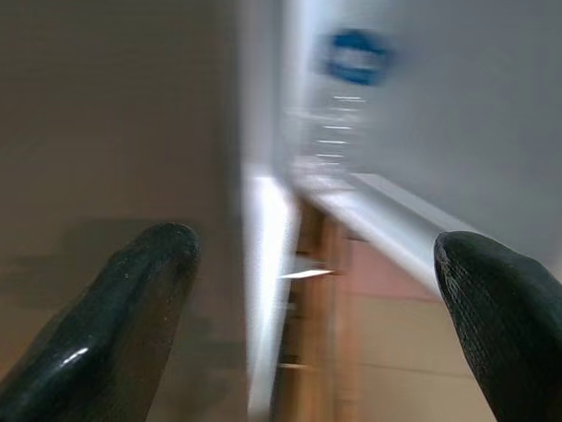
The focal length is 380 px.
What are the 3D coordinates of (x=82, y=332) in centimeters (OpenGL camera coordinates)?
(-3.1, -1.9, -6.0)

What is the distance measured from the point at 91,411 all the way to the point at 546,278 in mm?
80

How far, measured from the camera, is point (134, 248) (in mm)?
82

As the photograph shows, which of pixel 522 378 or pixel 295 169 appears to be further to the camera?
pixel 295 169

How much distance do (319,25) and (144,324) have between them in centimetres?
45.2

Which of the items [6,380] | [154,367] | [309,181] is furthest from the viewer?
[309,181]

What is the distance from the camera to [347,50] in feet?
1.479

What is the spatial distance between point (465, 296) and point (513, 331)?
0.016m

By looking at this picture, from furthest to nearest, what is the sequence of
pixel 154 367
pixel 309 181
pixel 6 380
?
pixel 309 181 > pixel 154 367 > pixel 6 380

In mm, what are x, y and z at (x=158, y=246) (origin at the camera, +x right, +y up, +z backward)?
(-26, -8, -82)

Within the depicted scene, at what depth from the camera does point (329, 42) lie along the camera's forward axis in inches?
17.82

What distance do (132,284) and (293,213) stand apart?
1.366 ft

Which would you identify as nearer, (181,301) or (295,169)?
(181,301)

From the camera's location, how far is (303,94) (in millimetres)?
484

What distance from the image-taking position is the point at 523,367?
0.214 ft

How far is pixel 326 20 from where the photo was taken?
0.442 meters

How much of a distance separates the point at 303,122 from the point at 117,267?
0.450m

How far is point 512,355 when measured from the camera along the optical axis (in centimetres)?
6.8

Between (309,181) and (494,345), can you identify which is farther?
(309,181)

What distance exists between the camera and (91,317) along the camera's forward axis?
6.2cm

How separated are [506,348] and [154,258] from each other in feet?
0.229

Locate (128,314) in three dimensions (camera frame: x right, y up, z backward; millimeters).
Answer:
(-26, -18, -65)

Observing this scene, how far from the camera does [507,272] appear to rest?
0.070m
